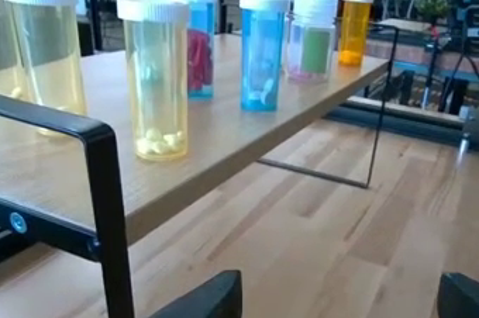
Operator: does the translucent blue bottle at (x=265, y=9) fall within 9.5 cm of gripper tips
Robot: No
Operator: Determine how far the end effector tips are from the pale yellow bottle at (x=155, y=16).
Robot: ~4.9 in
